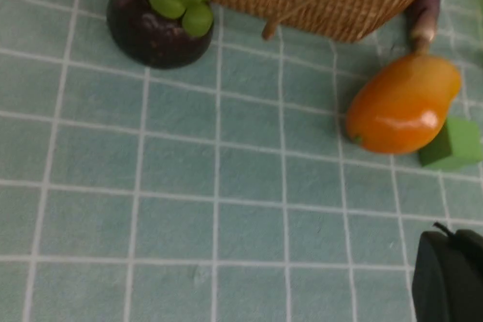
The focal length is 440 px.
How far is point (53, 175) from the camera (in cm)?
25.1
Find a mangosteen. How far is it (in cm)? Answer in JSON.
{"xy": [160, 13], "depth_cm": 29.1}
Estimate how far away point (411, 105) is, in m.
0.326
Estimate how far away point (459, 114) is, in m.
0.437
